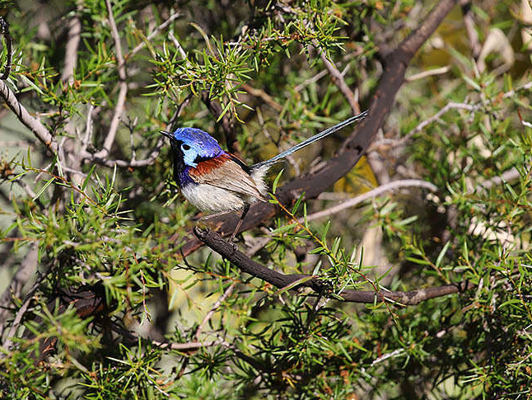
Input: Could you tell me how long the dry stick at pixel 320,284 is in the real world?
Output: 6.4 inches.
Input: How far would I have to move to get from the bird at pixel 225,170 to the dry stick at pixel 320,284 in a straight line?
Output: 4.0 inches.
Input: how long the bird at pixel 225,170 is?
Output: 5.1 inches.
